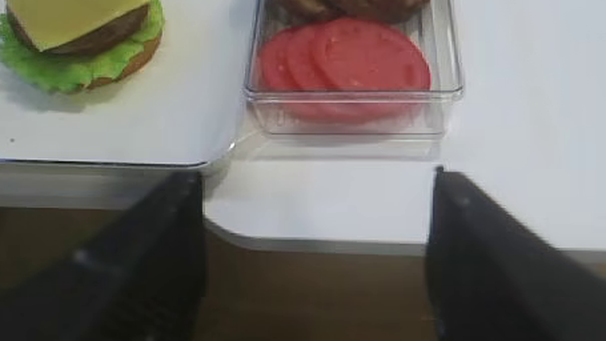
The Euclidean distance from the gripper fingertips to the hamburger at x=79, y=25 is thirty-six centimetres.
